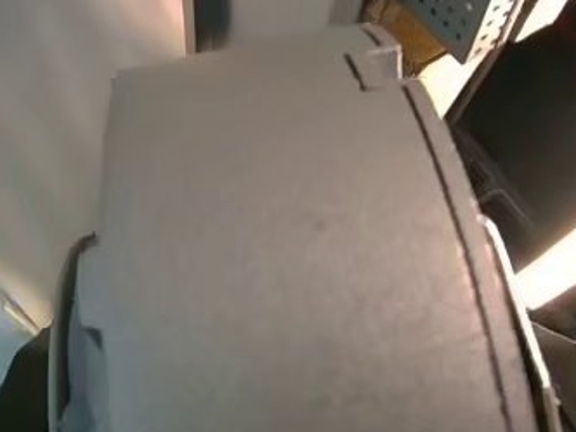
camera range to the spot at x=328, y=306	62 millimetres
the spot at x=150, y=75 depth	79 millimetres
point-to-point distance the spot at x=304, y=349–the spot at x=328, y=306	5 millimetres
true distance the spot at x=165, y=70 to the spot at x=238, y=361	37 millimetres
